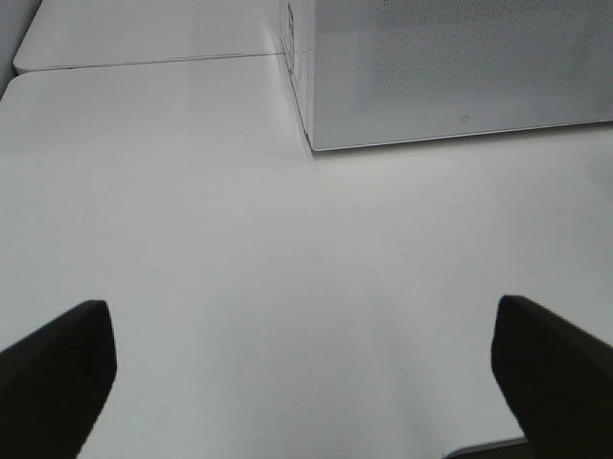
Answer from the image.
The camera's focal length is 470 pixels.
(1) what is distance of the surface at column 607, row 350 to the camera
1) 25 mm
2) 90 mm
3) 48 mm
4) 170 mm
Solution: 2) 90 mm
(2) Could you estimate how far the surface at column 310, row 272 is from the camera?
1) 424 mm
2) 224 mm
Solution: 1) 424 mm
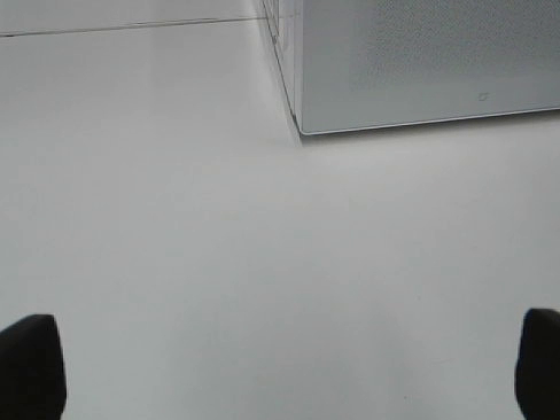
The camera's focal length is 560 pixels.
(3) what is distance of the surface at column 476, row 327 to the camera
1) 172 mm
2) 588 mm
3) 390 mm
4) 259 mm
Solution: 3) 390 mm
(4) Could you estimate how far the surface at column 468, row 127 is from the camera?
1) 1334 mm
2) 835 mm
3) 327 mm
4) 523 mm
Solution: 4) 523 mm
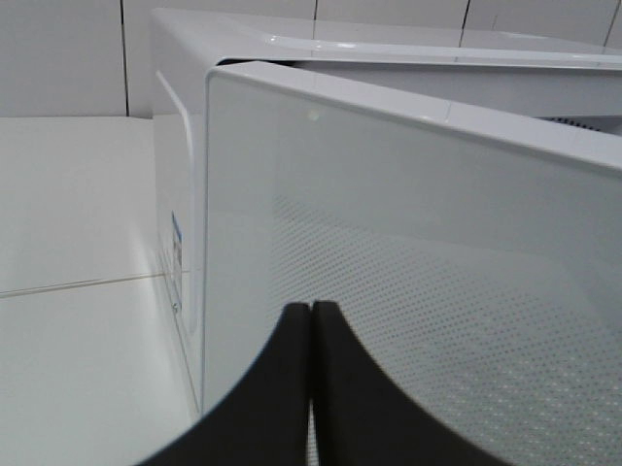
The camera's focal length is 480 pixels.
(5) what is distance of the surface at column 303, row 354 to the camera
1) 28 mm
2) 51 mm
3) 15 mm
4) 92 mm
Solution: 4) 92 mm
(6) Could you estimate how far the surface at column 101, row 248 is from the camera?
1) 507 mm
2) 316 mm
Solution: 1) 507 mm
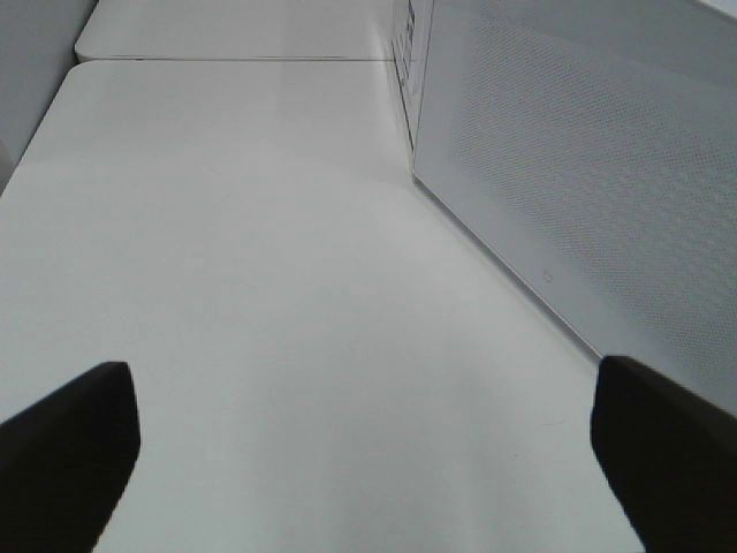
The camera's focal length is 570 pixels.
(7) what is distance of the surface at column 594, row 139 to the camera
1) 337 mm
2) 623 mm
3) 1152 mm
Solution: 1) 337 mm
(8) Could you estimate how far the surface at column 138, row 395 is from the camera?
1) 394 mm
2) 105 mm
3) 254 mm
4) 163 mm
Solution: 1) 394 mm
